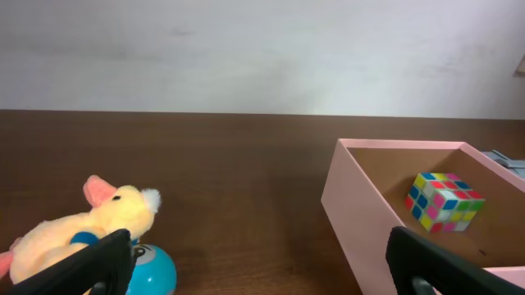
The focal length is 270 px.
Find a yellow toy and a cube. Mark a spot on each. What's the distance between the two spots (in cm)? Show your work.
Yellow toy: pixel (125, 209), depth ≈ 23.7 cm
Cube: pixel (444, 203), depth ≈ 32.9 cm
Gap across the image ≈ 35.0 cm
Depth gap = 32.9 − 23.7 = 9.2 cm
Straight-line distance = √(gap across the image² + depth gap²) = √(35.0² + 9.2²) = 36.2 cm
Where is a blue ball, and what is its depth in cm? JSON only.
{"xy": [153, 278], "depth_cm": 20.9}
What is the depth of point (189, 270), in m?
0.274
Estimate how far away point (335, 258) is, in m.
0.305
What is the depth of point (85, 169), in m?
0.398
